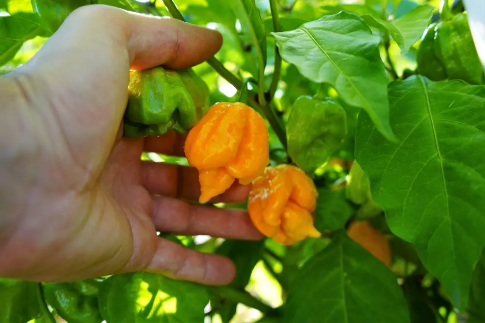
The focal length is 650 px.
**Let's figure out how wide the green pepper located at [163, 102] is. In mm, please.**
Around 41 millimetres.

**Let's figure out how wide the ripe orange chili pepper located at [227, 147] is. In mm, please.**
Around 40 millimetres.

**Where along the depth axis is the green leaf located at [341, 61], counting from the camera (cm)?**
Around 26.1 centimetres.

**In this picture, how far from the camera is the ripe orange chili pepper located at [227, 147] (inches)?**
Around 12.1 inches.

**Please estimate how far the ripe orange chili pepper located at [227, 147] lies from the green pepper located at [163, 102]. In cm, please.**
Around 3.8 centimetres.

